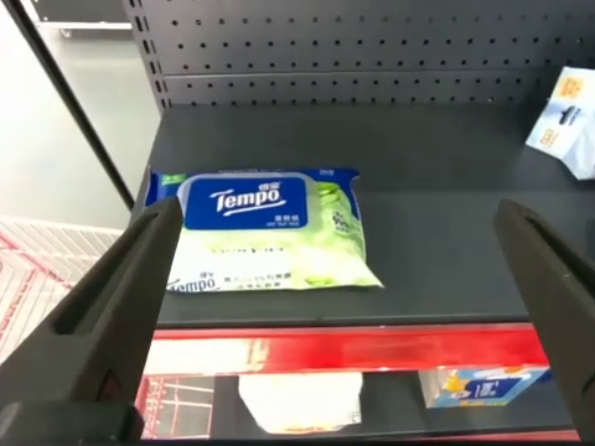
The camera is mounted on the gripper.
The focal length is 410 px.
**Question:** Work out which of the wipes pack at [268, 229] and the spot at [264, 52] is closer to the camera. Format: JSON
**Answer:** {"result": "wipes pack at [268, 229]"}

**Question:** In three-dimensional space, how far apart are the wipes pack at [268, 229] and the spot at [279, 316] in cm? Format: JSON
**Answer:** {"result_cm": 6.8}

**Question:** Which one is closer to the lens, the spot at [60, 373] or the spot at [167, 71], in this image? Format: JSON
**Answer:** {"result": "spot at [60, 373]"}

